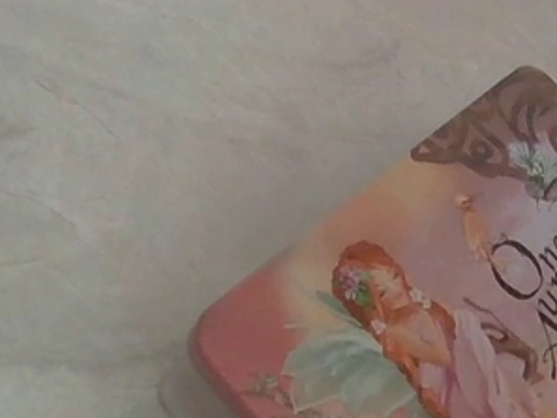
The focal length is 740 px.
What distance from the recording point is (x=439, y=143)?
0.334 m

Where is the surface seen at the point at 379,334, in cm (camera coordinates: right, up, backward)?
(3.9, -4.8, -28.0)

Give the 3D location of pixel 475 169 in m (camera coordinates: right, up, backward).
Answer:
(0.090, 0.018, -0.334)

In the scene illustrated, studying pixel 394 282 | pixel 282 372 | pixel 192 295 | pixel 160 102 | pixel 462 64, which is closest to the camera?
pixel 282 372

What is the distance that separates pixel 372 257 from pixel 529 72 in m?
0.154

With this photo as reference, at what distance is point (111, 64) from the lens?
0.399 metres

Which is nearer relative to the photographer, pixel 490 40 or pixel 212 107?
pixel 212 107

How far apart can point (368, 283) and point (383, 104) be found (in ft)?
0.621

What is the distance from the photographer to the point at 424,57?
1.575 ft

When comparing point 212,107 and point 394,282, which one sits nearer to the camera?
point 394,282

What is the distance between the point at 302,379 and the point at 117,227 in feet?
0.456

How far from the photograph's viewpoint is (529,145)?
352mm

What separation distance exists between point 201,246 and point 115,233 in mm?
42

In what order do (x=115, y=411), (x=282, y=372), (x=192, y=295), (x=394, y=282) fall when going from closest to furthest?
(x=282, y=372) < (x=394, y=282) < (x=115, y=411) < (x=192, y=295)

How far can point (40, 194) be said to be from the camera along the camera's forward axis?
1.161 ft

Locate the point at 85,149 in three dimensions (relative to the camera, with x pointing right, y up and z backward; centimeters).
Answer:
(-9.6, 3.0, -37.2)

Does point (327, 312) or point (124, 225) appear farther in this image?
point (124, 225)

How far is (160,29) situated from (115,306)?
16.7 cm

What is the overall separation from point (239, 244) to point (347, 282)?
102 mm

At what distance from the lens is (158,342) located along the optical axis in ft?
1.118

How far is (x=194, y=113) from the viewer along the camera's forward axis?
1.321 feet

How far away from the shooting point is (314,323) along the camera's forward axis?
27.4cm

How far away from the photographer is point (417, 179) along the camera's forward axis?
1.052ft
